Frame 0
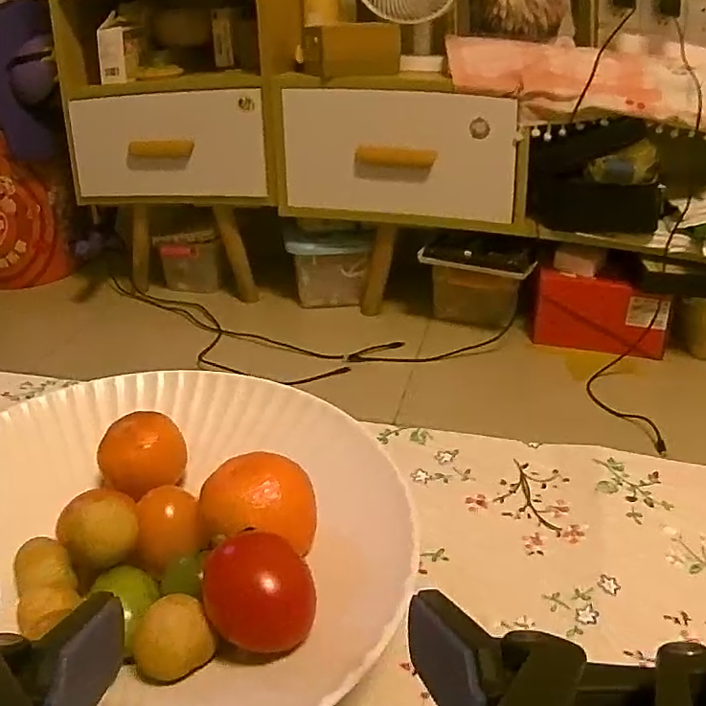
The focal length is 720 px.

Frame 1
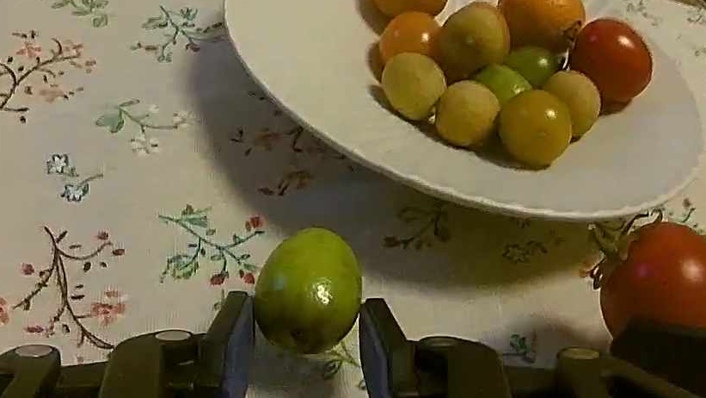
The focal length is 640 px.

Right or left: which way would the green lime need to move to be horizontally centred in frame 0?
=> Right
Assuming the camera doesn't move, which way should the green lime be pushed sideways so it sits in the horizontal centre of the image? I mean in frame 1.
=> Left
